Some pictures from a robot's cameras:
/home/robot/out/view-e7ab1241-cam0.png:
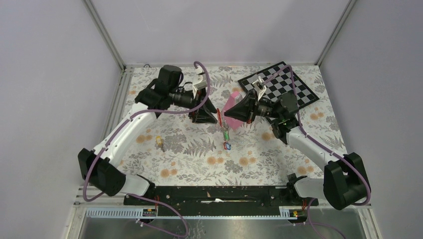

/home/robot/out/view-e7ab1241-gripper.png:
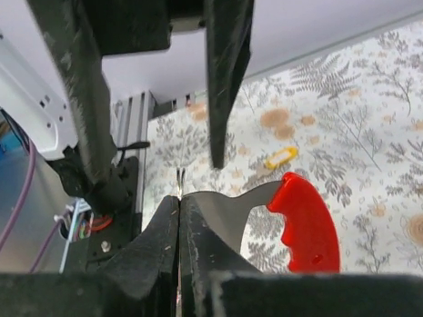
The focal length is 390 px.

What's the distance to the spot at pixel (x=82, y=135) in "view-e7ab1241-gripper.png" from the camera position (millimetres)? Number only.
165
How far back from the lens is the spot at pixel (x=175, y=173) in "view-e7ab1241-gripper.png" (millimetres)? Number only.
624
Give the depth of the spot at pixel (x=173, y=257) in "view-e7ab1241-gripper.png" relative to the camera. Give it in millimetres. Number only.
90
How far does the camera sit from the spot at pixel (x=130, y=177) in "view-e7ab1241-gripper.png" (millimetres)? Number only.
638
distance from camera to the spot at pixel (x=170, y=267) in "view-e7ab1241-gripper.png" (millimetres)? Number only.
84
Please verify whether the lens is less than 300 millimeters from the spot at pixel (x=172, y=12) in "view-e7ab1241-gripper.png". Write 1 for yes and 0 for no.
1
